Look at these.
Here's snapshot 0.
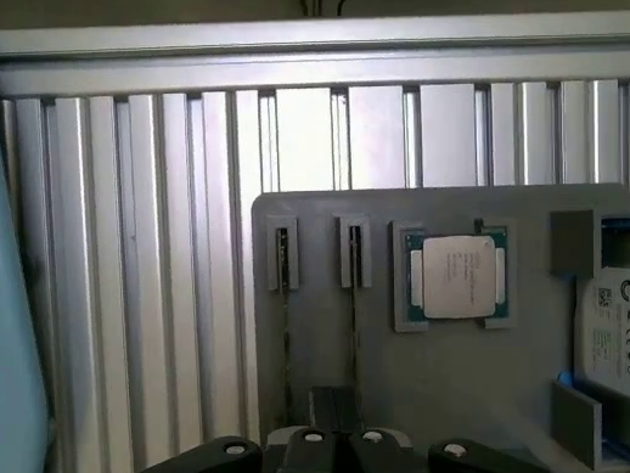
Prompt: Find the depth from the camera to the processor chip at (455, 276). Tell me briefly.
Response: 0.248m.

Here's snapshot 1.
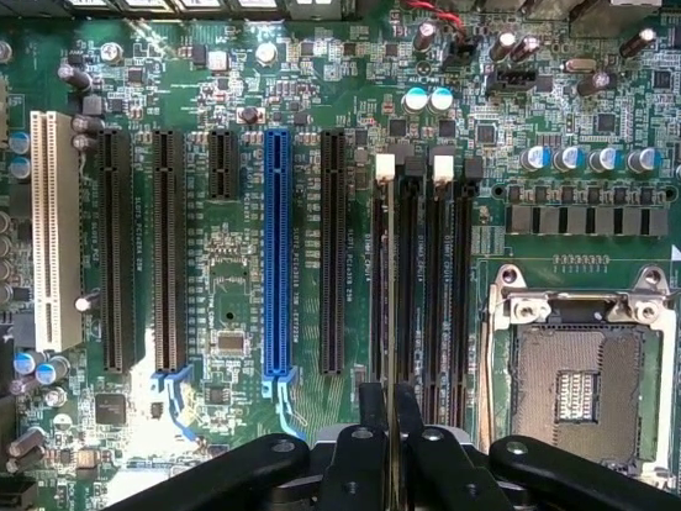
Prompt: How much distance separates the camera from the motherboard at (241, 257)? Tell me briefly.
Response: Depth: 0.188m.

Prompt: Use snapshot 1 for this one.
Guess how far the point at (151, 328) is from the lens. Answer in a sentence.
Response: That's 0.189m.

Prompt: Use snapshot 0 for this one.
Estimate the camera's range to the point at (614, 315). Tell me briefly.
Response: 0.229m.

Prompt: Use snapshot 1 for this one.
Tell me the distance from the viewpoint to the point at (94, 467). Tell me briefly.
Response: Around 0.194m.

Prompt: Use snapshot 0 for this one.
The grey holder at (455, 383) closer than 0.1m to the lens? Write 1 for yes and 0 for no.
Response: 0

